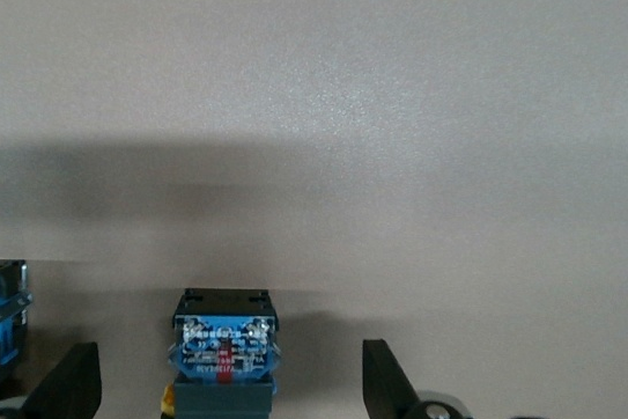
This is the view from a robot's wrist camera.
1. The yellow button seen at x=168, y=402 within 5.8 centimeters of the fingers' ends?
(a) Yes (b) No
a
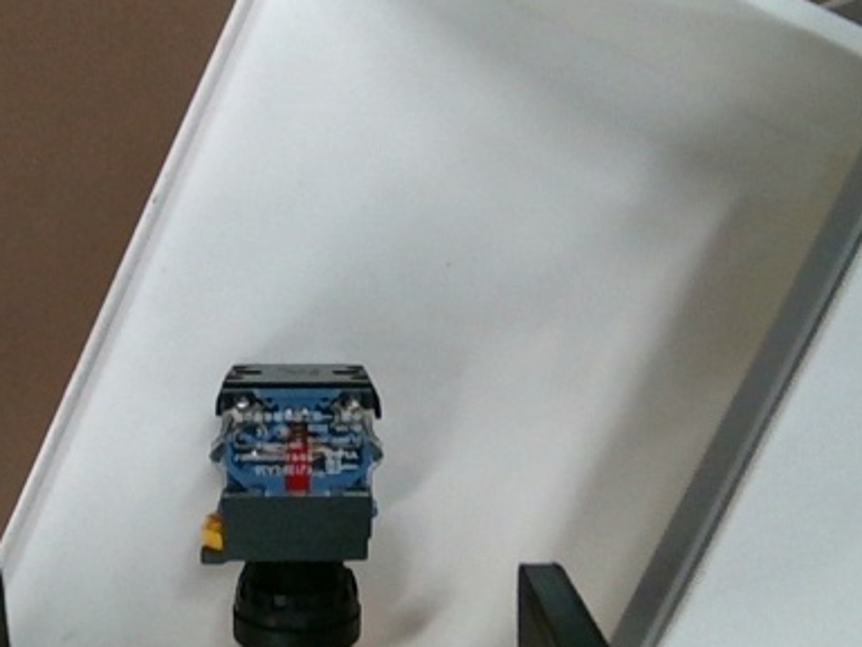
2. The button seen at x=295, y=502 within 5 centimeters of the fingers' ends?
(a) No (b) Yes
b
